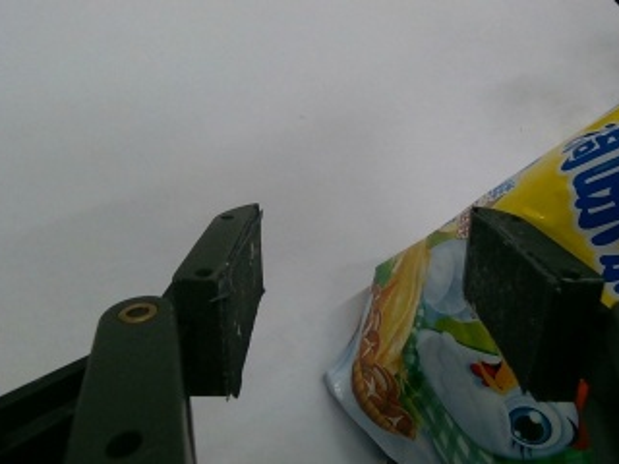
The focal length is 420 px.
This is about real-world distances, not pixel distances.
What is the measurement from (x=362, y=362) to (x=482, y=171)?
175mm

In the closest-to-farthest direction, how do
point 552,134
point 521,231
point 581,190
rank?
point 521,231 < point 581,190 < point 552,134

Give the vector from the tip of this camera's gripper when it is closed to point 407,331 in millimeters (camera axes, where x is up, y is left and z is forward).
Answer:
(-32, -20, 30)

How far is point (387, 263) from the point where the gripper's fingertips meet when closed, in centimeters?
6.8

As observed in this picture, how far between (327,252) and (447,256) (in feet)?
0.252

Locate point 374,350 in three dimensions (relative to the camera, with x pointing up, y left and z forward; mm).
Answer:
(-44, -24, 154)

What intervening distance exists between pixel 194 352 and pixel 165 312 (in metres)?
0.011

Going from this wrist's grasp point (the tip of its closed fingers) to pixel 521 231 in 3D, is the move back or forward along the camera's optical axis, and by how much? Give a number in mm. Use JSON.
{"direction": "back", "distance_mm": 25}

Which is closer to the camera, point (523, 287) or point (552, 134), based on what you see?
point (523, 287)

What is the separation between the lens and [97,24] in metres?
0.217

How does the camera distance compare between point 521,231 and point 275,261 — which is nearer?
point 521,231

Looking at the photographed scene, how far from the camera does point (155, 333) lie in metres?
0.066

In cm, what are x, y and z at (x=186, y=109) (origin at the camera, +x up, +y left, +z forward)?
(6.2, 6.1, 21.2)

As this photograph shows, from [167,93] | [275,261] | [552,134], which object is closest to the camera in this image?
[275,261]

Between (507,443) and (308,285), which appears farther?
(308,285)

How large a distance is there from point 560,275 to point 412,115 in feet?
0.732

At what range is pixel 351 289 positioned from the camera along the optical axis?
20.0 cm

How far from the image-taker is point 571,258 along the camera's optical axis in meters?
0.075

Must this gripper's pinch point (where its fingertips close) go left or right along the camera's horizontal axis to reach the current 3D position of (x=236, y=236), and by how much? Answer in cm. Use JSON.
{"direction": "left", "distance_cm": 2.9}

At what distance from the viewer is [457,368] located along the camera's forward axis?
0.411 feet

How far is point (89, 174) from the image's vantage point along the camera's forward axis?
180mm

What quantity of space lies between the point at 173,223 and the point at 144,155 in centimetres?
3.6

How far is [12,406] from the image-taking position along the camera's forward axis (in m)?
0.062

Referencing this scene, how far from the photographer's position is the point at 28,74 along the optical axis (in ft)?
0.627

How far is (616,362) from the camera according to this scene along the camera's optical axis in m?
0.060

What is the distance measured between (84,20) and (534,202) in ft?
0.743

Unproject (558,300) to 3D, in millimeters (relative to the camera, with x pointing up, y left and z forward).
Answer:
(-11, -41, 68)
